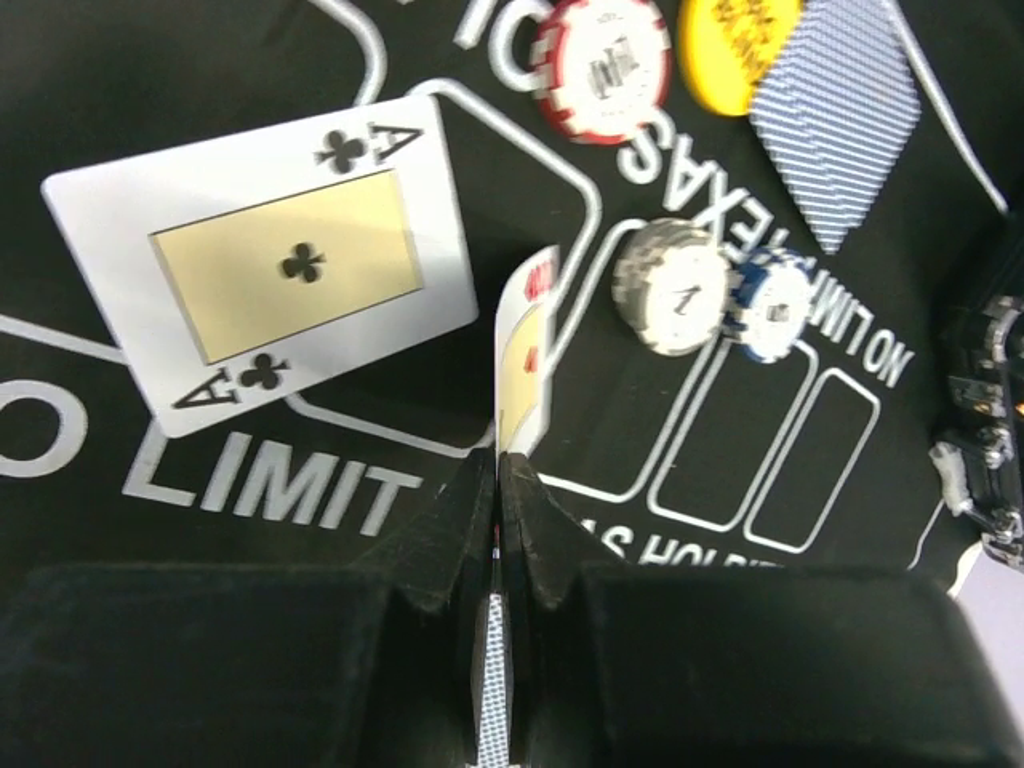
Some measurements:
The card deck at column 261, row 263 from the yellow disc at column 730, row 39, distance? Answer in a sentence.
The vector from the card deck at column 261, row 263 to the yellow disc at column 730, row 39 has a length of 159 millimetres.
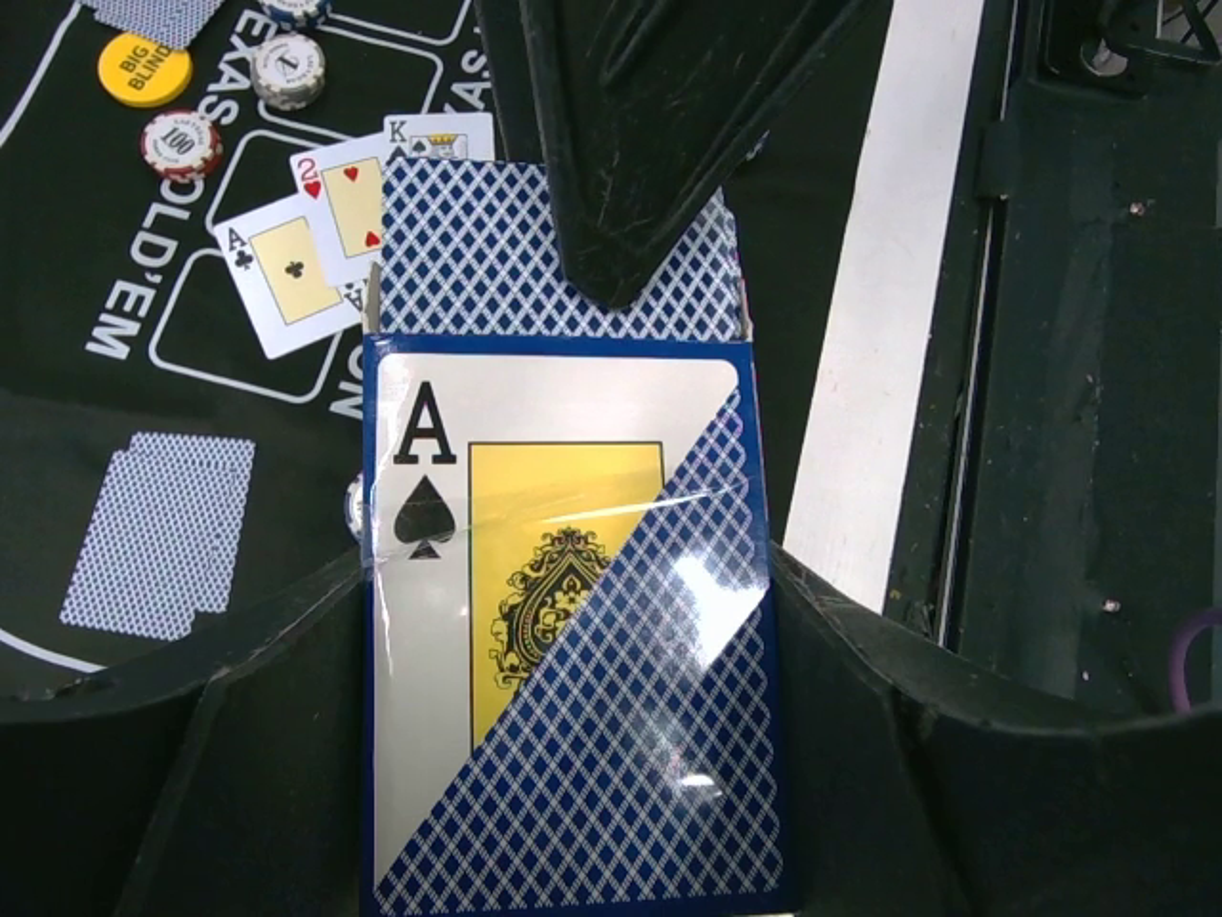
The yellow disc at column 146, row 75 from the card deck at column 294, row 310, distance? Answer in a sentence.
The vector from the yellow disc at column 146, row 75 to the card deck at column 294, row 310 has a length of 172 millimetres.
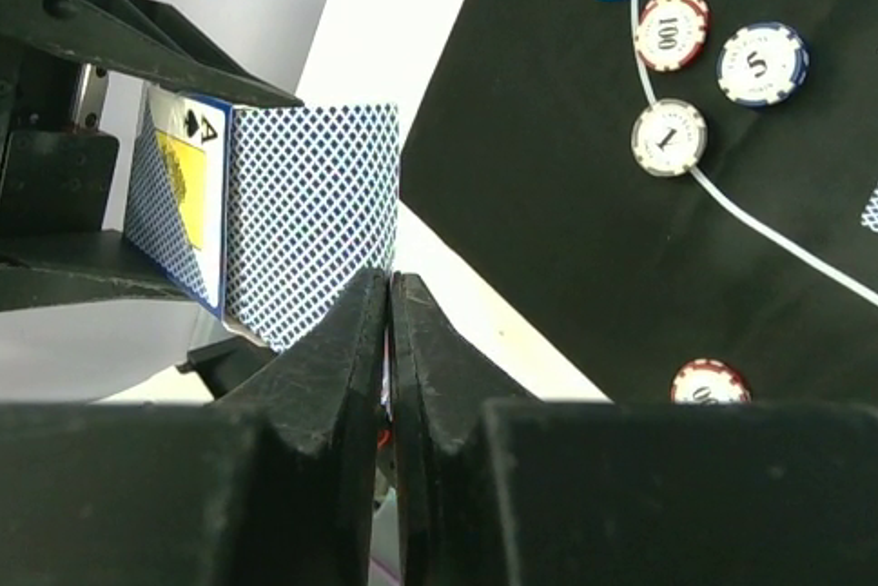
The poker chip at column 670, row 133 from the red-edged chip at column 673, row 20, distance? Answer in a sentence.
The vector from the poker chip at column 670, row 133 to the red-edged chip at column 673, row 20 has a length of 63 millimetres.
